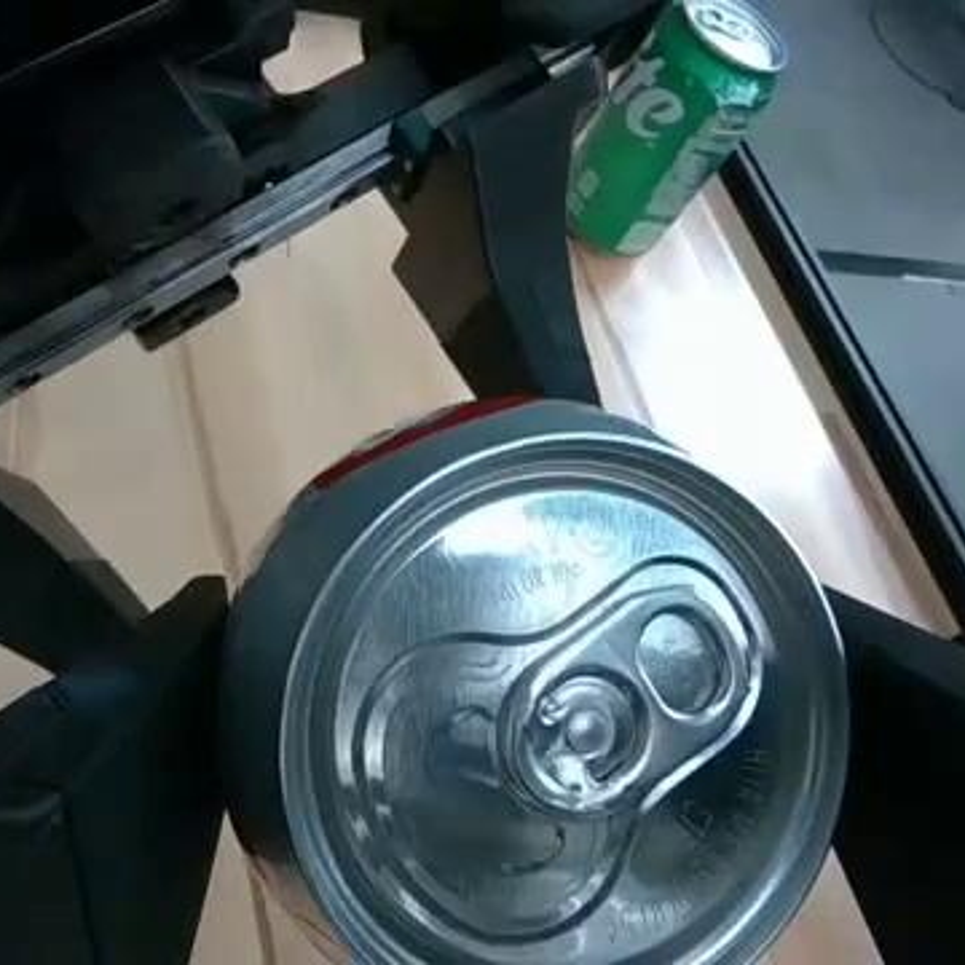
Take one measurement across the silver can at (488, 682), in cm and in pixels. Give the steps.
Real span ≈ 6.1 cm
Endpoints: (223, 685), (842, 680)
Apparent span = sqrt((842 - 223)^2 + (685 - 680)^2) = 619 px
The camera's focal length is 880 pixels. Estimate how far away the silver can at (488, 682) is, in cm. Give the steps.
Depth = focal length * real span / apparent span = 880 * 6.1 / 619 = 8.7 cm
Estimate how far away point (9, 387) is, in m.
0.13
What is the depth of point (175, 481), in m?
0.32
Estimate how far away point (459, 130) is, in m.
0.13
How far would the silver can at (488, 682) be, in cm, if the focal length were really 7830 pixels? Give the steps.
Depth = focal length * real span / apparent span = 7830 * 6.1 / 619 = 77.2 cm
